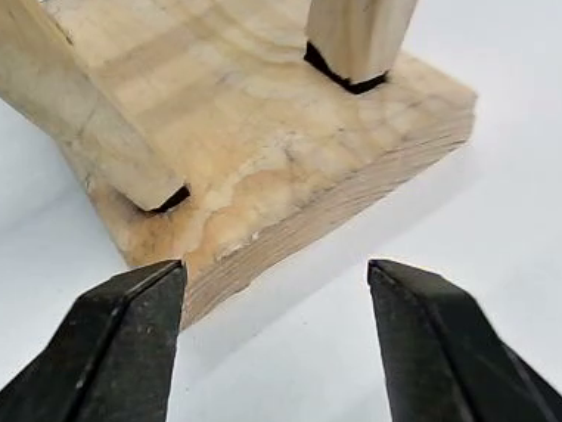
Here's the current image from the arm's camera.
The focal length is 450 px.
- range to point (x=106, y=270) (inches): 7
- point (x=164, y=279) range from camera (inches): 3
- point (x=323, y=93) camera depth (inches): 7
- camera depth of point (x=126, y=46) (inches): 9
